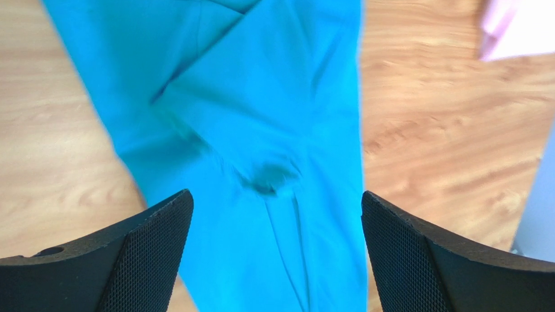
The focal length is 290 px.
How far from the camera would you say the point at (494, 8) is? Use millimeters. 326mm
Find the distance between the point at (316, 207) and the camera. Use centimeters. 33.5cm
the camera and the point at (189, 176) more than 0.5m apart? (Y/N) N
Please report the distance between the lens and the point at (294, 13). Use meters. 0.244m
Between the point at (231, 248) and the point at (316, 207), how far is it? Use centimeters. 10.4cm
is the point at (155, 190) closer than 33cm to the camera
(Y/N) Y
